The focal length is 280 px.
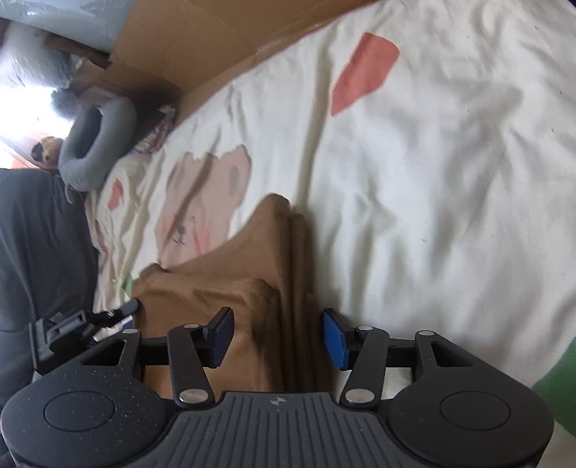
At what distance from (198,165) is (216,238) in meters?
0.12

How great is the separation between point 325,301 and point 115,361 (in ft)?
0.39

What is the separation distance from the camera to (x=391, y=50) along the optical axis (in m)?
0.17

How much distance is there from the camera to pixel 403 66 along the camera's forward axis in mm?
159

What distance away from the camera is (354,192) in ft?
0.55

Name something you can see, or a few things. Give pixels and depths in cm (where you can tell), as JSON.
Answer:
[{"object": "folded brown garment", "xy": [252, 271], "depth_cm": 16.5}, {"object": "grey neck pillow", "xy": [93, 150], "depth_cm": 52.1}, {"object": "cream bedsheet", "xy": [453, 161], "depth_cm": 12.5}, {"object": "dark cloth", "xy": [36, 248]}]

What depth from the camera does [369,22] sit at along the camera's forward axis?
18.8 cm

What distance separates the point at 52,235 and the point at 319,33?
801 millimetres

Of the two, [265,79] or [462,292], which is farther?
[265,79]

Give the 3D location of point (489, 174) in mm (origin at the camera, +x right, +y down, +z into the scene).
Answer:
(98, -30, 110)

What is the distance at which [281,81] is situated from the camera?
26.4 cm

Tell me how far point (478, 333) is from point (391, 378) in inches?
1.77

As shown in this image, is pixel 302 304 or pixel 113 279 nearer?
pixel 302 304

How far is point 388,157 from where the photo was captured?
15.5cm

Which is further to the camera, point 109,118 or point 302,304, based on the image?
point 109,118

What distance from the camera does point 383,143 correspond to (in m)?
0.16

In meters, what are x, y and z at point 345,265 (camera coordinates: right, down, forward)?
(0.033, 0.018, 0.159)

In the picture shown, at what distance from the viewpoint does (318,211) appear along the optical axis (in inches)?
7.27
